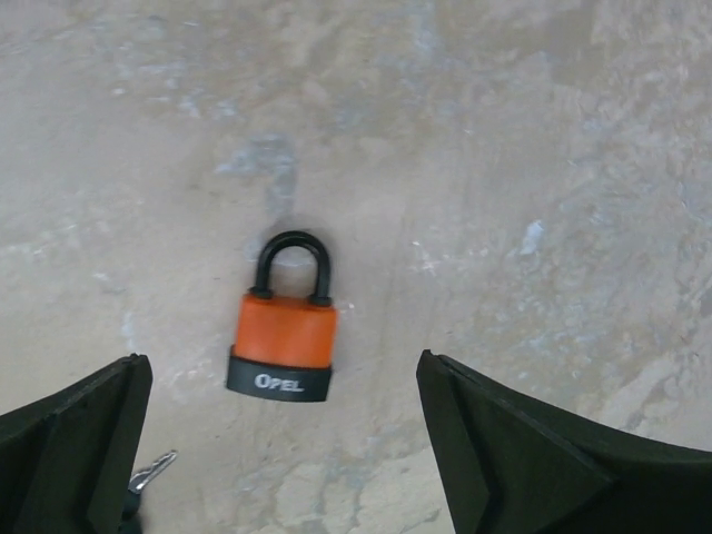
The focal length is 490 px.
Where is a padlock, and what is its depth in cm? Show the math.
Pixel: (280, 350)
Endpoints: (275, 400), (299, 231)
Apparent size = √((299 − 275)² + (400 − 231)²) = 171 px
True size ≈ 7.3 cm
Distance from the camera = focal length × true size / apparent size = 490 × 7.3 / 171 = 20.9 cm
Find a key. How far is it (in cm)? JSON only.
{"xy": [159, 467], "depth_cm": 24.6}
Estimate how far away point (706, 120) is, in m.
0.204
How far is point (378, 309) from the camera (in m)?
0.224
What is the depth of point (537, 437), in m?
0.080
